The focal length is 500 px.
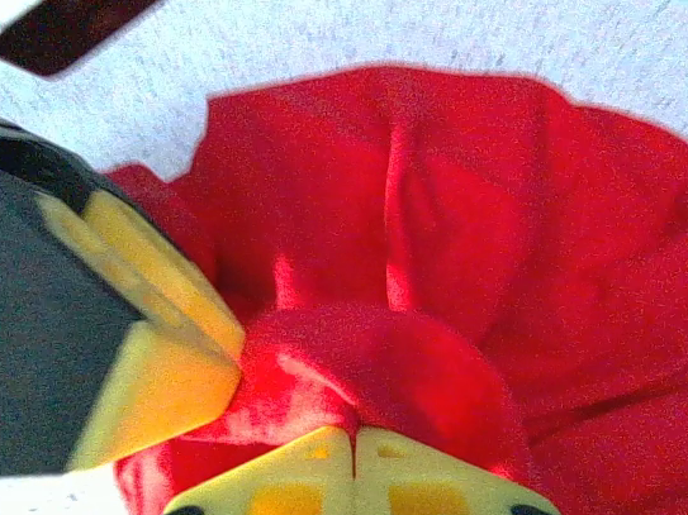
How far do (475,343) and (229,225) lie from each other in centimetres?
10.7

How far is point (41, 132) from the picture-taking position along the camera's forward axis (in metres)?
0.31

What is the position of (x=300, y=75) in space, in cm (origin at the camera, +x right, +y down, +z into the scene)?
(-2.6, -11.1, 30.4)

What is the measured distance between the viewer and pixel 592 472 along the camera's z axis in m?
0.19

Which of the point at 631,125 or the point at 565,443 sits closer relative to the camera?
the point at 565,443

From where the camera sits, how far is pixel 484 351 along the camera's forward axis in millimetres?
205

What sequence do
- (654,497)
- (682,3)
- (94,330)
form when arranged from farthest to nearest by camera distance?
(682,3)
(654,497)
(94,330)

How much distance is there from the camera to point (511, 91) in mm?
235

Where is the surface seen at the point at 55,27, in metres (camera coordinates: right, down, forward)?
(-0.065, -0.051, 0.111)

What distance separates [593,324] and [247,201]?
0.16 m

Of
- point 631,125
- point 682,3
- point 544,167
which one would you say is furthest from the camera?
point 682,3

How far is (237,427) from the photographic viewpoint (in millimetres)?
129

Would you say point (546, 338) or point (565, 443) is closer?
point (565, 443)

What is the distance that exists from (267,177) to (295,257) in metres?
0.04

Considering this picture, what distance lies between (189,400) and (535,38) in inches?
11.28

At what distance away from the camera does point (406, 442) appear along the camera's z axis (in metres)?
0.08

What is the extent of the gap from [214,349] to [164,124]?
0.22 m

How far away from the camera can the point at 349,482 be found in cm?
6.8

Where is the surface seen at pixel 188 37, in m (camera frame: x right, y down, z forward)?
(-0.102, -0.144, 0.326)

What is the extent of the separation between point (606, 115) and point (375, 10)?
0.16m

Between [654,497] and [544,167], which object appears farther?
[544,167]

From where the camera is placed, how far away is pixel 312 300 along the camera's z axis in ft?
0.60

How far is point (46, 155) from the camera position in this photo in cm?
13.7
